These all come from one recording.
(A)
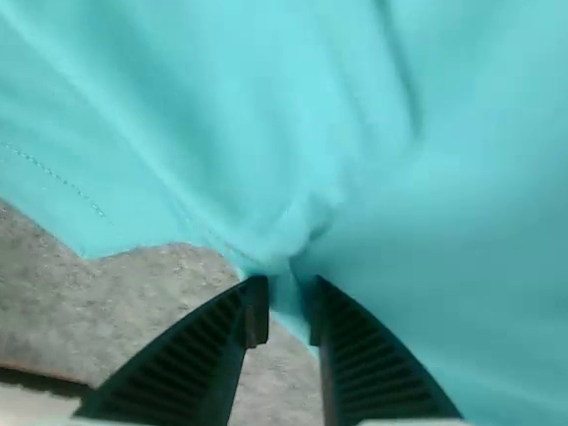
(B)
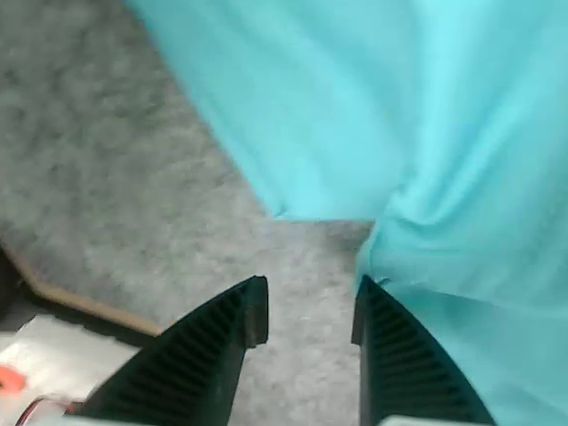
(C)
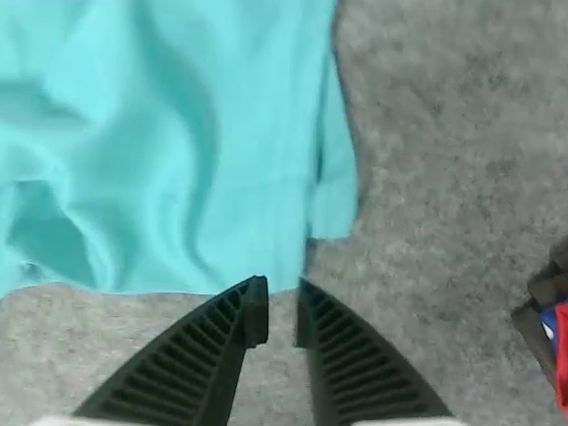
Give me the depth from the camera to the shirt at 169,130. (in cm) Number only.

20.4

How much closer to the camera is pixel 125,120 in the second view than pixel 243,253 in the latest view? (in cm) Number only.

7.6

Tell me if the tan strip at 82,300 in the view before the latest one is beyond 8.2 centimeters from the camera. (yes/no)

yes

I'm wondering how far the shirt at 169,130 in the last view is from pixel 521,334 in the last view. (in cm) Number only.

20.0

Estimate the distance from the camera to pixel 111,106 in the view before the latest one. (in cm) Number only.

13.4

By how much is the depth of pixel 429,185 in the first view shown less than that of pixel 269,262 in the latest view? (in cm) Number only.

9.8

